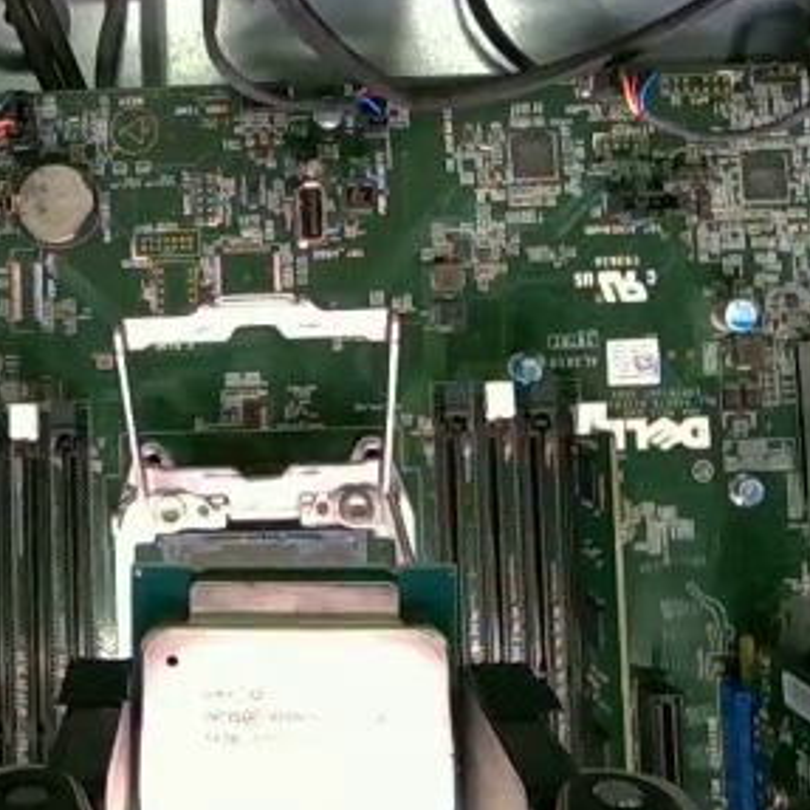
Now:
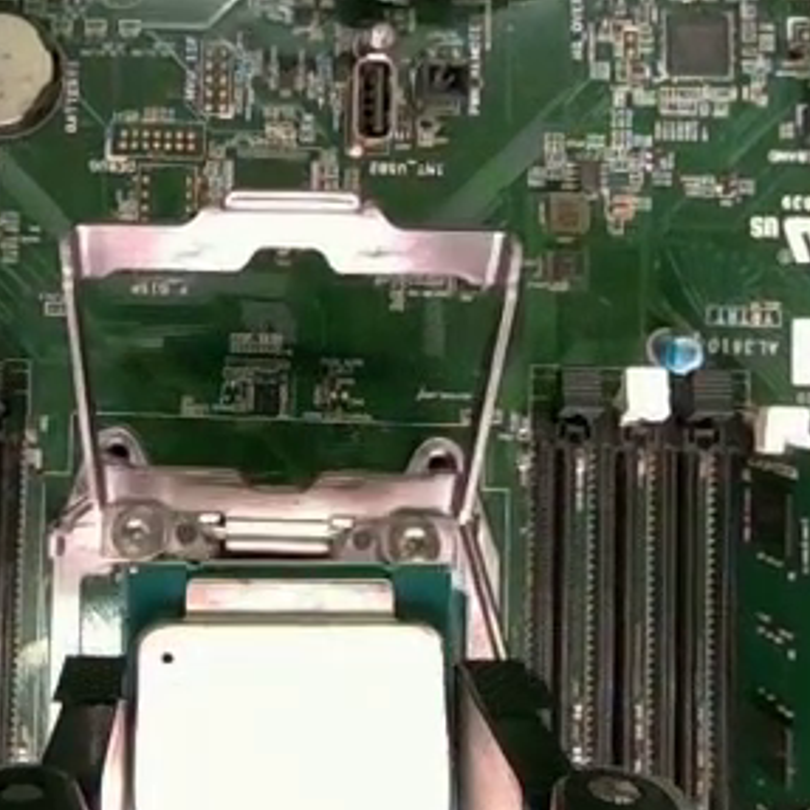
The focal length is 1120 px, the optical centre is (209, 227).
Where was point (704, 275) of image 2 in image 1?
[544, 314]
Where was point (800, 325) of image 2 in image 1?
[611, 345]
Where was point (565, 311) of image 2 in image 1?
[452, 344]
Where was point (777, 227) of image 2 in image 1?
[592, 278]
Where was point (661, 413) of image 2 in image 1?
[510, 412]
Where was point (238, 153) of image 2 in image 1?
[223, 250]
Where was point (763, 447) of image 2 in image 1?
[578, 430]
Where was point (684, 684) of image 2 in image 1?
[543, 593]
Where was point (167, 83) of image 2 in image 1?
[171, 204]
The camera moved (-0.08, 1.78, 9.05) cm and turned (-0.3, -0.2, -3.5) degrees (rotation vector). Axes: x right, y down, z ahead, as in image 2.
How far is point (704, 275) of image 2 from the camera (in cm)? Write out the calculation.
Match in image 1: (544, 314)
Lens distortion: small
With the camera's turn undone = (544, 314) rotated by (0.3, 0.2, 3.5) degrees = (542, 329)
Parallax in x = 542 - 704 = -162 px
Pixels from centre = 542 - 209 = 333 px
Depth = (focal length * move right - pixels from centre * move ahead) / parallax = (1120 * (-0.08) - 333 * 9.05) / (-162) = (-89.6 - 3013.65) / (-162) = -3103.25 / (-162) = 19.2 cm
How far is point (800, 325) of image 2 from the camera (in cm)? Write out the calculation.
Match in image 1: (611, 345)
Lens distortion: small
With the camera's turn undone = (611, 345) rotated by (0.3, 0.2, 3.5) degrees = (607, 364)
Parallax in x = 607 - 800 = -193 px
Pixels from centre = 607 - 209 = 398 px
Depth = (focal length * move right - pixels from centre * move ahead) / parallax = (1120 * (-0.08) - 398 * 9.05) / (-193) = (-89.6 - 3601.9) / (-193) = -3691.5 / (-193) = 19.1 cm
